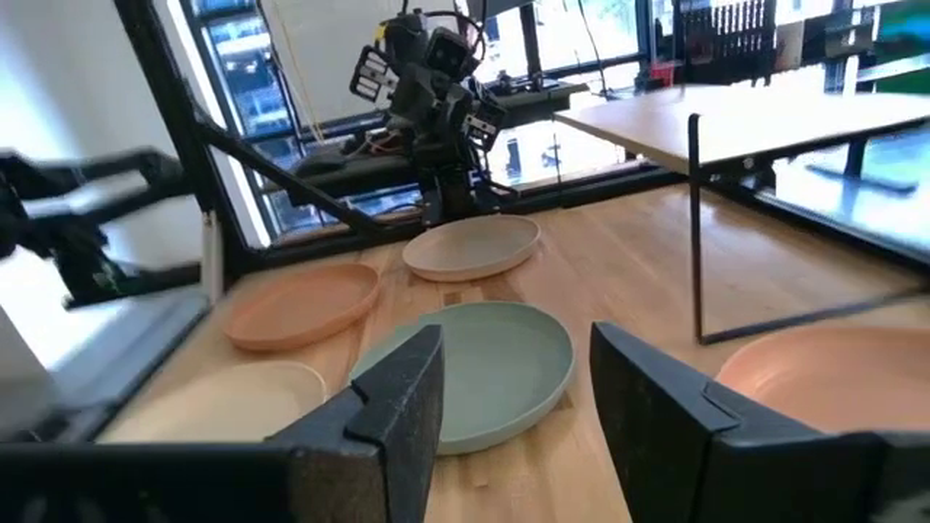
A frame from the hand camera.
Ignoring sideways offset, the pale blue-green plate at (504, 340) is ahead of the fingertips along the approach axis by 28 cm.
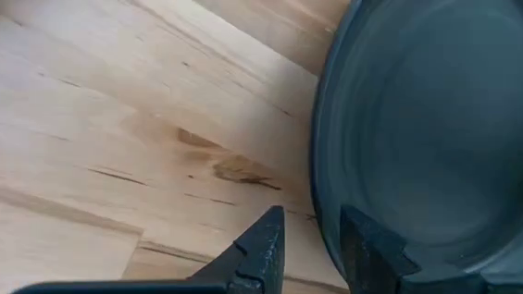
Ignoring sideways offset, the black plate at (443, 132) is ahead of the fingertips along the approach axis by 5 cm.
